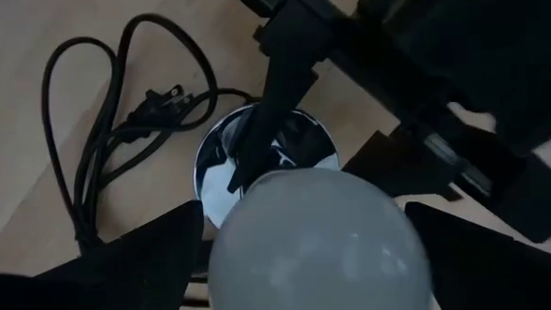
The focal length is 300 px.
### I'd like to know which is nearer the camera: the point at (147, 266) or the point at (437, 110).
point at (147, 266)

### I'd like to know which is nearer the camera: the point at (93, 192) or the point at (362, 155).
point at (362, 155)

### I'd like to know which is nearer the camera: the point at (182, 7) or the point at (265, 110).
point at (265, 110)

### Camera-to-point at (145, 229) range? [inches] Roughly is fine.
3

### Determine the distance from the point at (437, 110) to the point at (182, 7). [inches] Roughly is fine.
6

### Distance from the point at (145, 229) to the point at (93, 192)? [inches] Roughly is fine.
6

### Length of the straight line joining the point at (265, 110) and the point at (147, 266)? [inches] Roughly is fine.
3

